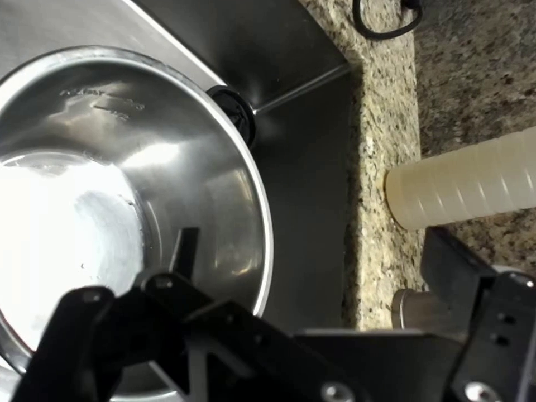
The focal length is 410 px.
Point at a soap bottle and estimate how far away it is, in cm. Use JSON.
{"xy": [487, 170], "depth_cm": 31.9}
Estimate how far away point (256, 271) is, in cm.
28.2
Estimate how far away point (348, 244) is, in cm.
32.8
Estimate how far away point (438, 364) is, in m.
0.087
